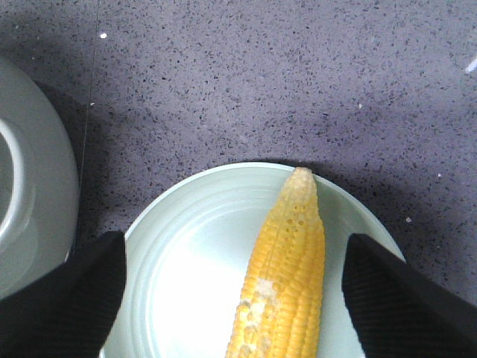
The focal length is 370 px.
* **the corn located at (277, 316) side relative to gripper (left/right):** right
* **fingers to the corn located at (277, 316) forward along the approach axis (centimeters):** 4
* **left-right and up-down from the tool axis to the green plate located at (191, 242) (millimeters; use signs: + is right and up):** (-30, -62)
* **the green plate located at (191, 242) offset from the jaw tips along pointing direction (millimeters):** 110
